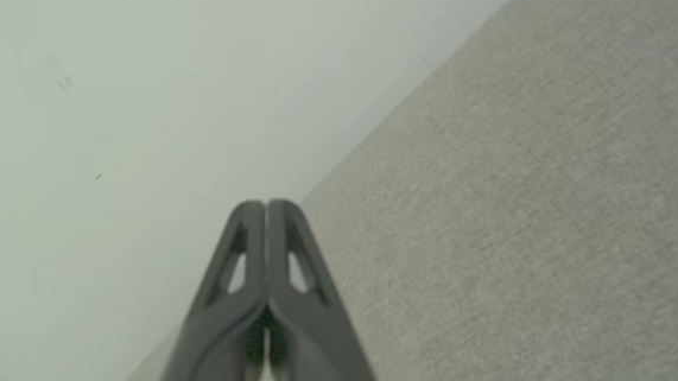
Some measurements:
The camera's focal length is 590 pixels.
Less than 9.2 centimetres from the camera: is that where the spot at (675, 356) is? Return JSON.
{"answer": false}
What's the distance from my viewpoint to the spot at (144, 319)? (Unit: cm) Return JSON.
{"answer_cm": 87.5}
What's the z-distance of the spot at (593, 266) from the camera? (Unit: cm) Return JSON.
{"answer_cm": 23.2}
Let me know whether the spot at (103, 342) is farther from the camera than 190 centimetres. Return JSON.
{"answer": false}
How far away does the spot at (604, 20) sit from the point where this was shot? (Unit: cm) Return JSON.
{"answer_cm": 30.5}
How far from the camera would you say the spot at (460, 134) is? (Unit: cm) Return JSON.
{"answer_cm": 35.6}
